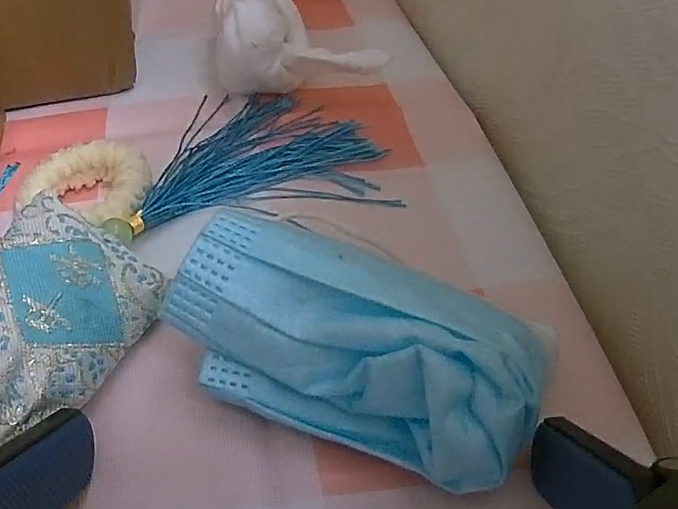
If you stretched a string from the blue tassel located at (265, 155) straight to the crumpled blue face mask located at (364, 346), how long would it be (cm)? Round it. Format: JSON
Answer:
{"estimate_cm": 11}
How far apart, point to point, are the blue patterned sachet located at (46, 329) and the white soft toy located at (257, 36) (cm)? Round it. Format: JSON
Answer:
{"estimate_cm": 13}
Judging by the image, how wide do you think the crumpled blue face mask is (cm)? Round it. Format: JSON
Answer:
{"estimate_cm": 4}
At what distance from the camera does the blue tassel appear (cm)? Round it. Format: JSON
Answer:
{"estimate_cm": 23}
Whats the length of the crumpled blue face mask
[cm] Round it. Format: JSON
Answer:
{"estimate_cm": 8}
